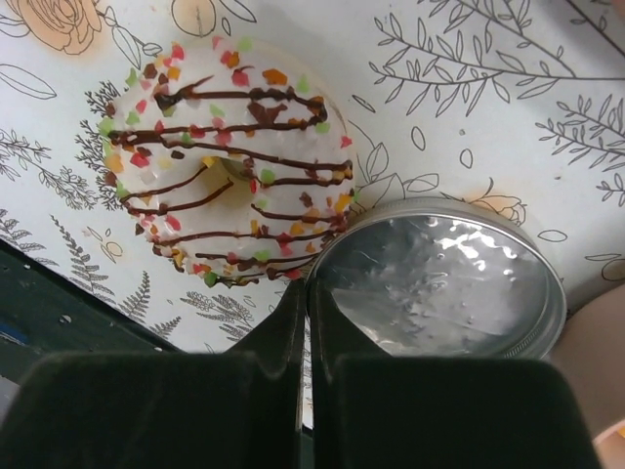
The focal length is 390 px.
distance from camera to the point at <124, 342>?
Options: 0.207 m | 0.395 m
0.207 m
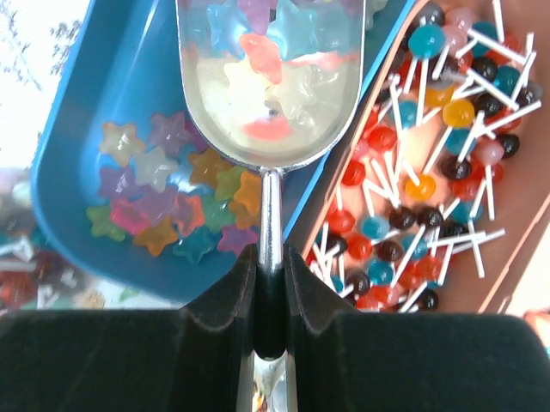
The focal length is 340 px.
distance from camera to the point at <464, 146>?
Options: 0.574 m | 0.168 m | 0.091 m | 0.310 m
0.168 m
